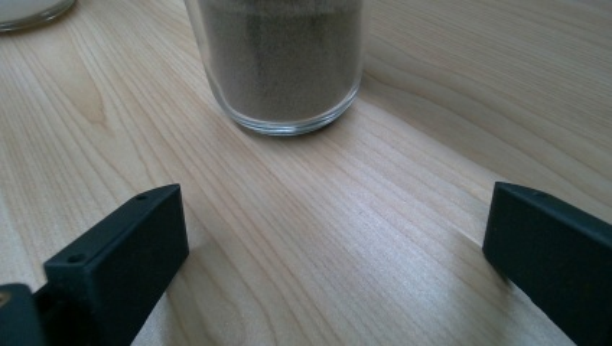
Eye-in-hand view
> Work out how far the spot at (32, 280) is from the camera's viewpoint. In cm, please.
10.7 cm
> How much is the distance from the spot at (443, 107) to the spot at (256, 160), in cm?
10.2 cm
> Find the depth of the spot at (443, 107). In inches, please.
6.5 in
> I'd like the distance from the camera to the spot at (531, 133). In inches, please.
6.1 in
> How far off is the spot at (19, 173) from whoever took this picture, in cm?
13.4 cm
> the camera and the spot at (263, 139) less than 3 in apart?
No
